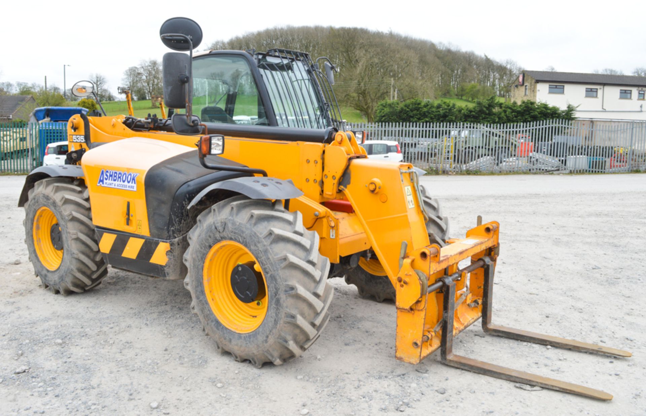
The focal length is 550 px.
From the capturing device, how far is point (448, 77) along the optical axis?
178 ft

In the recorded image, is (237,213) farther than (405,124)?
No

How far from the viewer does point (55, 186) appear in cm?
554

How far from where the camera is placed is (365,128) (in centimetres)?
2356

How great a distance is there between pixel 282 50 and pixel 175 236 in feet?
6.51

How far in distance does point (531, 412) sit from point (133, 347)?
3003 mm

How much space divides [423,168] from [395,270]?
1800 centimetres

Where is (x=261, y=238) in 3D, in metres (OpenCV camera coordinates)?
(-0.43, 0.21, 3.79)

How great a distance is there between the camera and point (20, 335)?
15.0 feet

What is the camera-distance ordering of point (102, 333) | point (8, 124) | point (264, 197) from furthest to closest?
point (8, 124) > point (102, 333) > point (264, 197)

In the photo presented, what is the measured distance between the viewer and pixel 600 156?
74.4 ft

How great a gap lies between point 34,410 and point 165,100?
2317 mm

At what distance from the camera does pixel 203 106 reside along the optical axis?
5.09 meters

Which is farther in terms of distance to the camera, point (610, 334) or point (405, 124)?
point (405, 124)

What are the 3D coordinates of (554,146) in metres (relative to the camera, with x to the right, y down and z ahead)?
(9.58, -2.57, 22.56)

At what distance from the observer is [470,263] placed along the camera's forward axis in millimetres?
4594

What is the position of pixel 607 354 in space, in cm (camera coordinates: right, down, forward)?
(225, 116, 430)

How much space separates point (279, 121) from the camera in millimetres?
4789

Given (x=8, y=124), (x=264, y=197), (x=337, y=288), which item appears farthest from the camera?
(x=8, y=124)

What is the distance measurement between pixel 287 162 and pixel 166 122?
1.83m

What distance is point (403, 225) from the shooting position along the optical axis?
4164 millimetres

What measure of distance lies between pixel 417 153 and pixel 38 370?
64.2ft

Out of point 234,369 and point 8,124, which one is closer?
point 234,369
